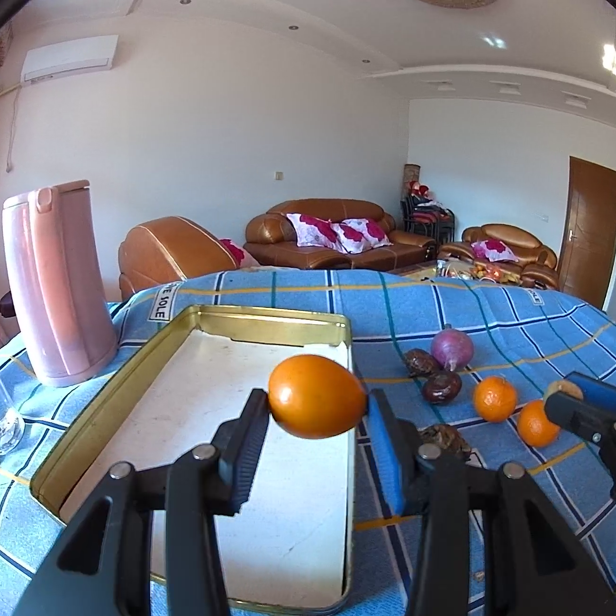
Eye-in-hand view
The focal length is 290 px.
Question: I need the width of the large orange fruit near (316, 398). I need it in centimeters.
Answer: My estimate is 3.8 cm.

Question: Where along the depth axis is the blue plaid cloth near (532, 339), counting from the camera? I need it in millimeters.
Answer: That's 365 mm.

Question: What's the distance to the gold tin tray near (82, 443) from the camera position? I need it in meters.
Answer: Around 0.148 m.

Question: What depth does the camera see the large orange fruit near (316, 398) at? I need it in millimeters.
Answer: Roughly 103 mm.

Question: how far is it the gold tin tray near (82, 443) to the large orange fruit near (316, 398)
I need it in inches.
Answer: About 7.5 in, straight-line.

